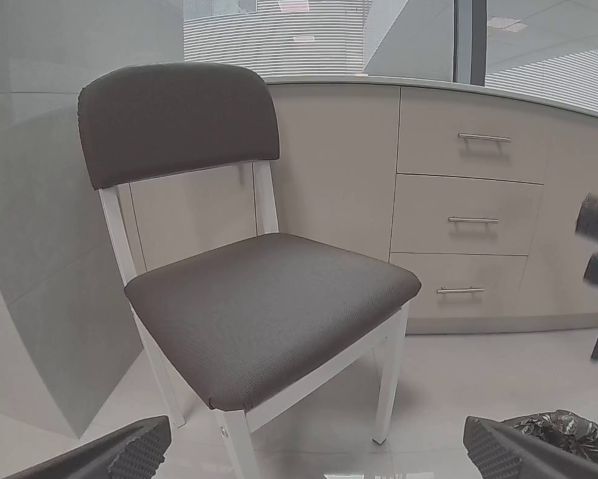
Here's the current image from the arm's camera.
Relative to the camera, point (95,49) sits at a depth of 70.1 centimeters.
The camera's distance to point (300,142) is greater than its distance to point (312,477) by 23.2 centimeters.
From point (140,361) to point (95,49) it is 94.1 centimeters.
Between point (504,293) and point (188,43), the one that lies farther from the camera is point (188,43).
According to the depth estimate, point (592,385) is 70.0 centimeters from the camera.
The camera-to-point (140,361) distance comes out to 93.8 centimeters.
